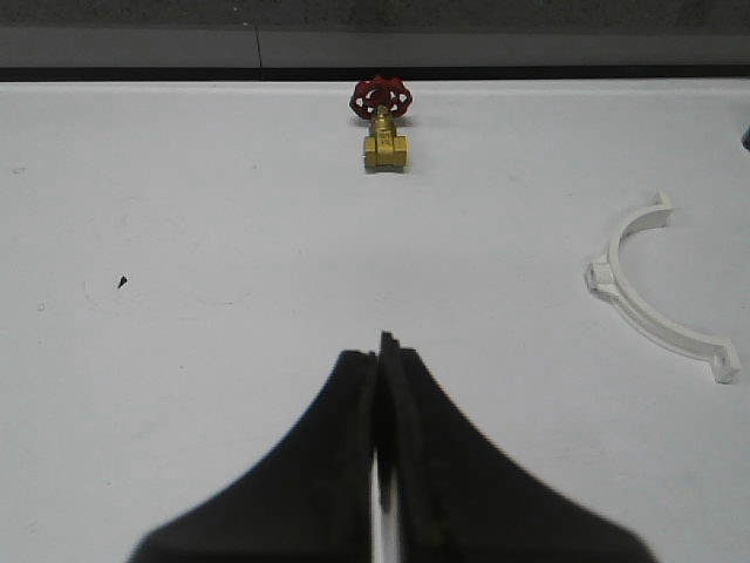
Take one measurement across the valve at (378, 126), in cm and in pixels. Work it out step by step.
True size: about 7.4 cm
Edges: (374, 166), (383, 77)
Size in the image = sqrt((383 - 374)^2 + (166 - 77)^2) = 89 px
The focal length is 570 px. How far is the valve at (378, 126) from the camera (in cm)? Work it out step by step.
Distance from the camera = focal length * true size / size in the image = 570 * 7.4 / 89 = 47.4 cm
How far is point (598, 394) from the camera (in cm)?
34.9
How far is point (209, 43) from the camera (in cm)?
52.2
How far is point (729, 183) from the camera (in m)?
0.466
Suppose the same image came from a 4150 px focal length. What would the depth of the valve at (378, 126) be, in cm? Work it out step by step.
Distance from the camera = focal length * true size / size in the image = 4150 * 7.4 / 89 = 345.1 cm
